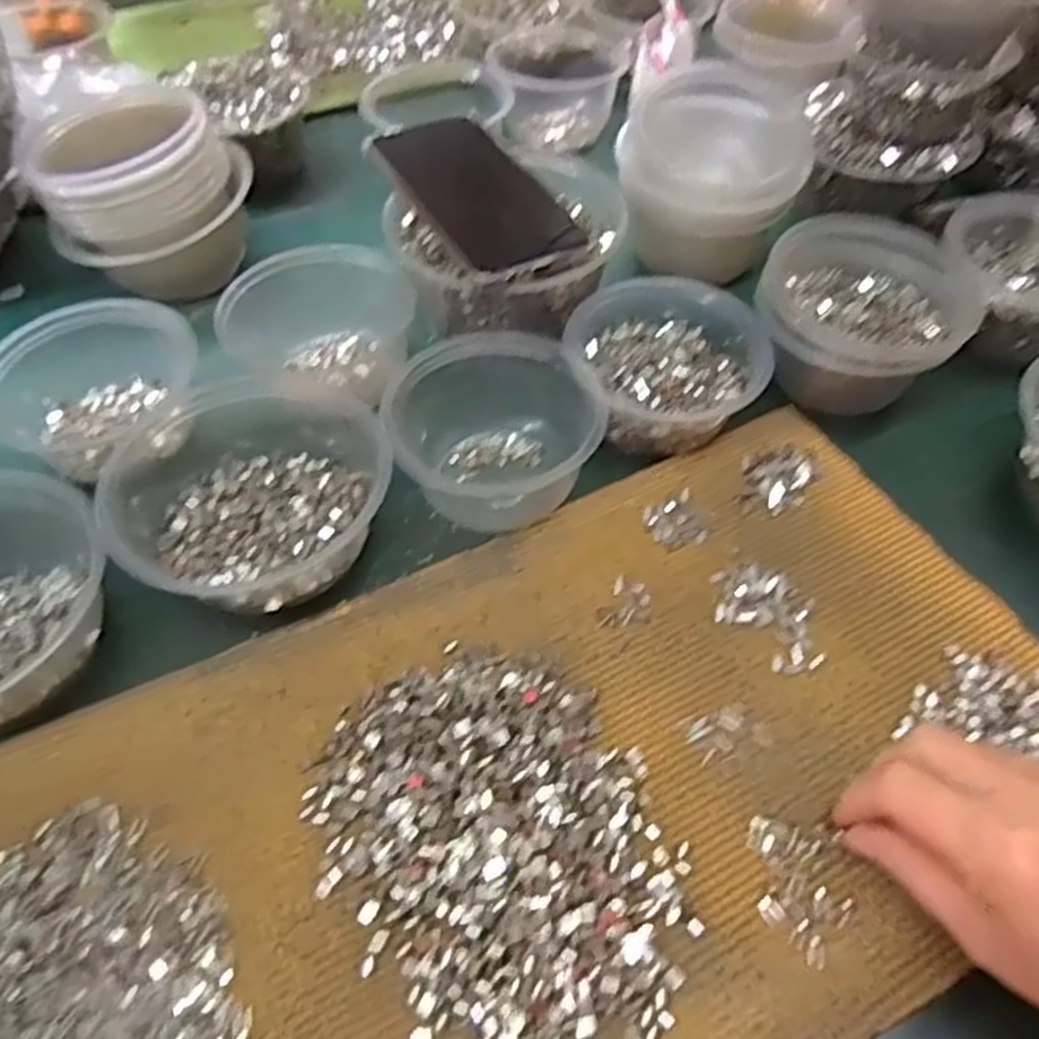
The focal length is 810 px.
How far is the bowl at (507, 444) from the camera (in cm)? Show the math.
Edges: (380, 414), (608, 414)
Physical span ≈ 12.9 cm
Apparent span = 608 - 380 = 228 px
Distance = focal length · physical span / apparent span = 810 · 12.9 / 228 = 45.8 cm
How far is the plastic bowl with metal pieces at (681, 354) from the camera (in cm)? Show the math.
Edges: (565, 349), (773, 351)
Physical span ≈ 12.2 cm
Apparent span = √((773 - 565)² + (351 - 349)²) = 208 px
Distance = focal length · physical span / apparent span = 810 · 12.2 / 208 = 47.5 cm
